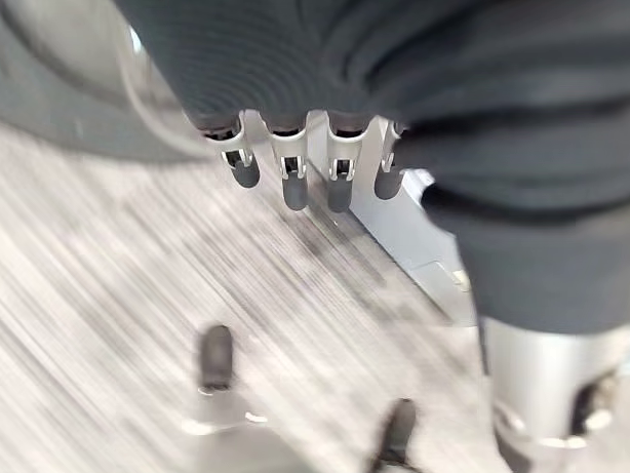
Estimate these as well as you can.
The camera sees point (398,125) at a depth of 7 centimetres.
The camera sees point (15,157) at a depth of 51 centimetres.
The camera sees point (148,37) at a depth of 6 centimetres.
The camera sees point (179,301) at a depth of 52 centimetres.
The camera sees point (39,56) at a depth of 25 centimetres.
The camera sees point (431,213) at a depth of 7 centimetres.
